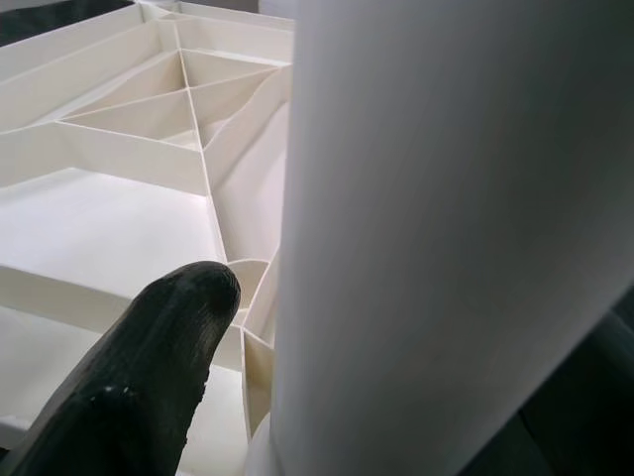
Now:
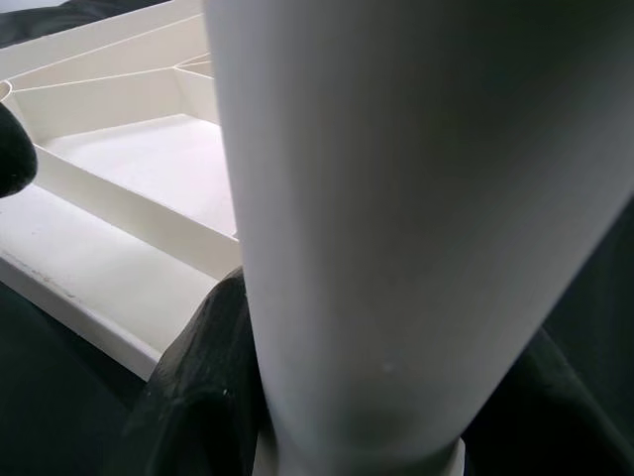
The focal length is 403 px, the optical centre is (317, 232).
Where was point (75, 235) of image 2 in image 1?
out of view
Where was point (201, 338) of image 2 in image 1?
on the gripper
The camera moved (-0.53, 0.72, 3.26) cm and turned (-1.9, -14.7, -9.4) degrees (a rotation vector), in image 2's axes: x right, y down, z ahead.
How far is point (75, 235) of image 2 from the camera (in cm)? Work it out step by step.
In image 1: out of view, so can't triangulate
Depth ~ 19.2 cm
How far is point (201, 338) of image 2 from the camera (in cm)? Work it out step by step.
In image 1: it moves with the camera, so can't triangulate
Depth ~ 6.2 cm
